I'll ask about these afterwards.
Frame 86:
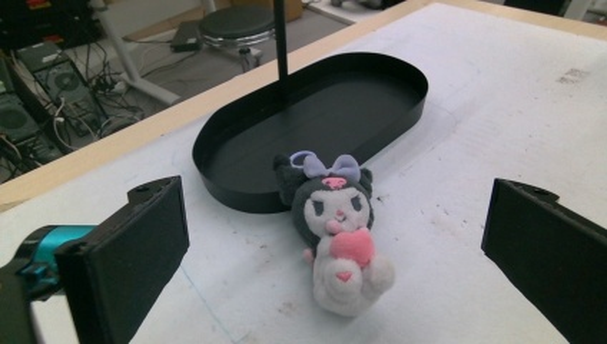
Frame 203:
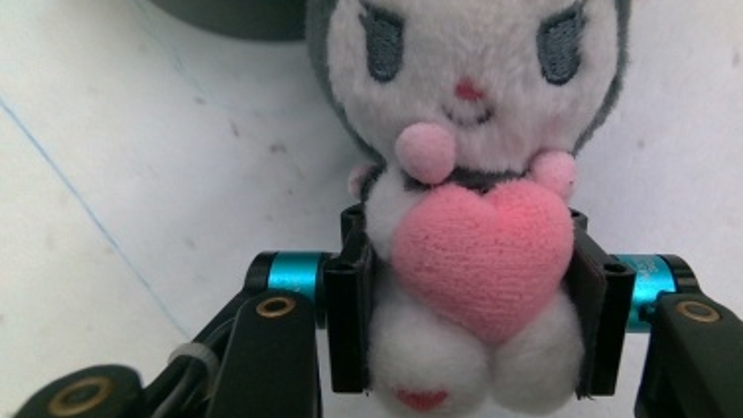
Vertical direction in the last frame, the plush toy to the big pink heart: down.
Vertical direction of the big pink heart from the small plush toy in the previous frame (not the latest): down
